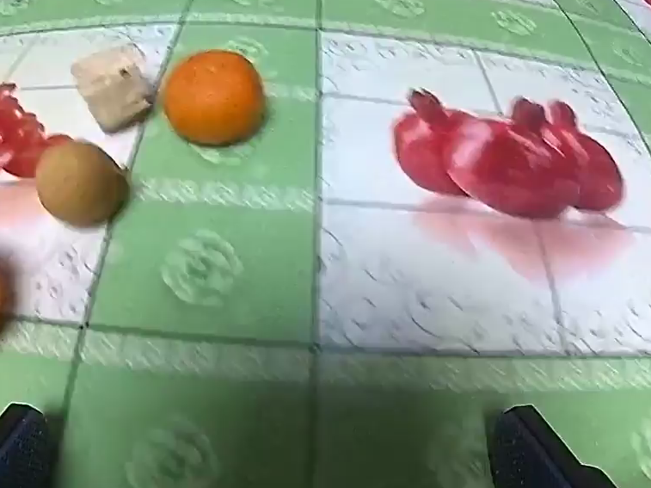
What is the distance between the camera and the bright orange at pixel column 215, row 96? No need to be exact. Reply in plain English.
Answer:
Looking through the camera, the bright orange at pixel column 215, row 96 is about 15 centimeters away.
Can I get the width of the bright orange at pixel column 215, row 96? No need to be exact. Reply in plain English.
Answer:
The bright orange at pixel column 215, row 96 has a width of 3 centimeters.
